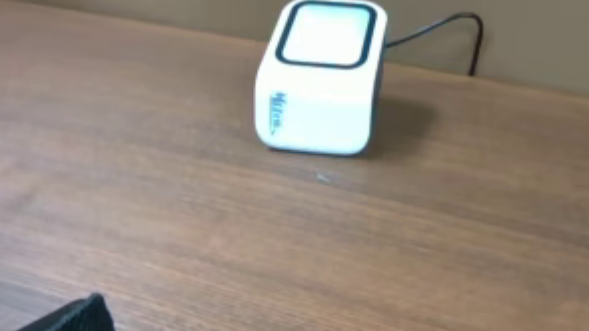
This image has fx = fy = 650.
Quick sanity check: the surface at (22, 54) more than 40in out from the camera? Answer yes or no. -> no
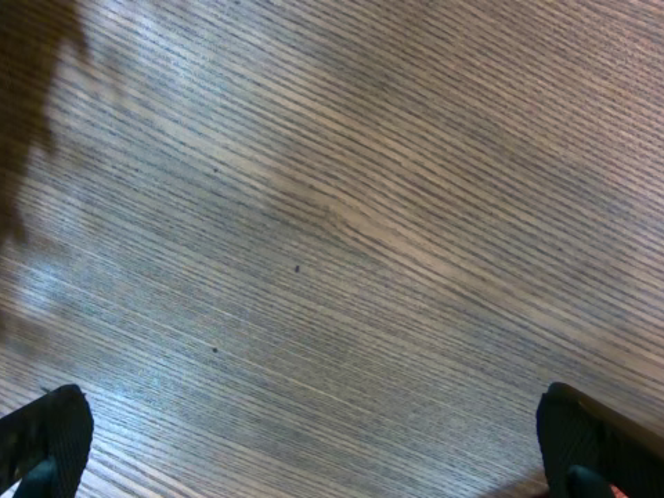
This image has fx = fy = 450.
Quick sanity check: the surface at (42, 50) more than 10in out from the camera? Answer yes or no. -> no
